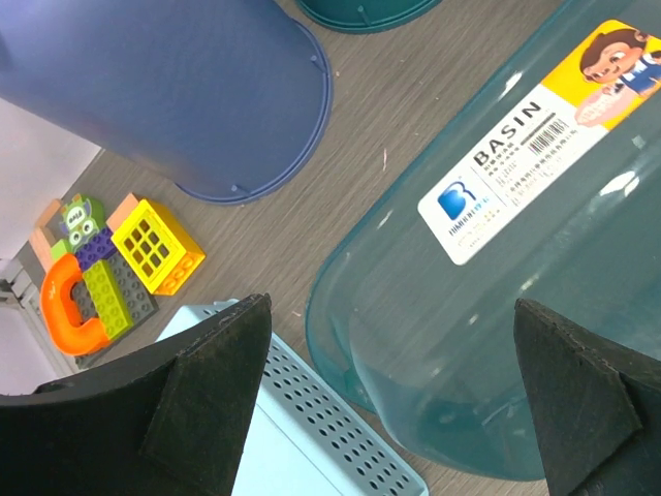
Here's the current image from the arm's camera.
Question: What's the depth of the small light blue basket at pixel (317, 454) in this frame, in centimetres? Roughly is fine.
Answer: 35 cm.

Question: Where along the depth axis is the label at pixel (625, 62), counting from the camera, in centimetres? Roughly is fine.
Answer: 19 cm.

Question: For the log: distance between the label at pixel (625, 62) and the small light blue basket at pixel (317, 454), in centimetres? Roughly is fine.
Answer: 33 cm.

